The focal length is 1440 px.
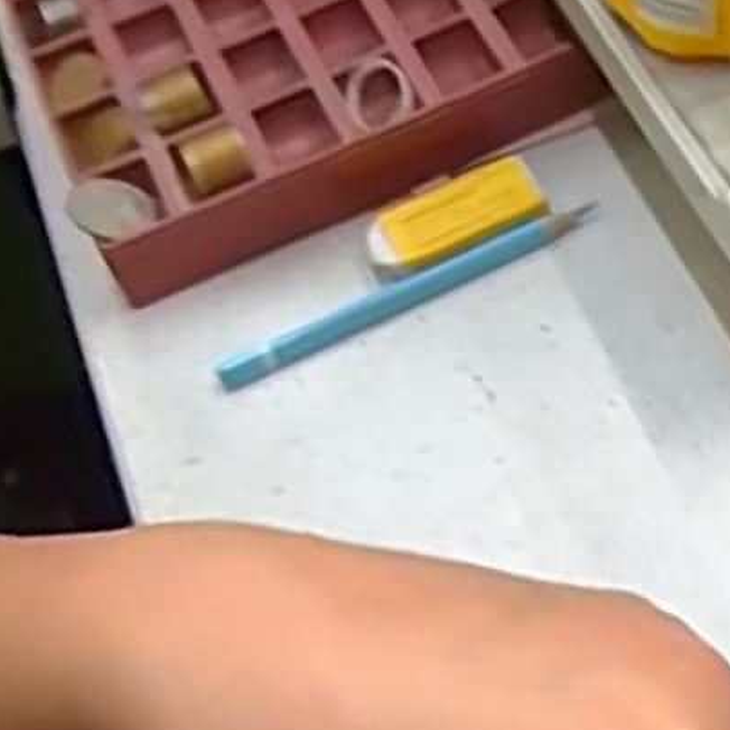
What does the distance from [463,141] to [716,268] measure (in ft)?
0.282

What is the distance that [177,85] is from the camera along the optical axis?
16.61 inches

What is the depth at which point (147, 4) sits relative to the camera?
1.475 feet

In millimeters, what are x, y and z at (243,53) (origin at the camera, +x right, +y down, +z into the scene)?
(-36, -93, 433)

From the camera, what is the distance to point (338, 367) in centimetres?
39.9

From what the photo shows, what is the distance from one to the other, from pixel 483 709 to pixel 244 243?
0.802 ft

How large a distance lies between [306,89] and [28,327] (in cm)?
22.8

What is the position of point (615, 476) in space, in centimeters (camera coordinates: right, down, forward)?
(6.4, 2.9, 36.7)

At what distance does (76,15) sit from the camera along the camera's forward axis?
44.4 cm

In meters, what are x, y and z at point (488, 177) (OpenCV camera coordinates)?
(0.036, -0.054, 0.416)

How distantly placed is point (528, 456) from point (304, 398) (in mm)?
64

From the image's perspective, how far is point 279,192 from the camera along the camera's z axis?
1.357 ft

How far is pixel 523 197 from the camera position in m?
0.410

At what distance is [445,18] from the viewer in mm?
427

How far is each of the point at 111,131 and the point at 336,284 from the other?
0.081 m

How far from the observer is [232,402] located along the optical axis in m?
0.402

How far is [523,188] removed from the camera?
0.411 m
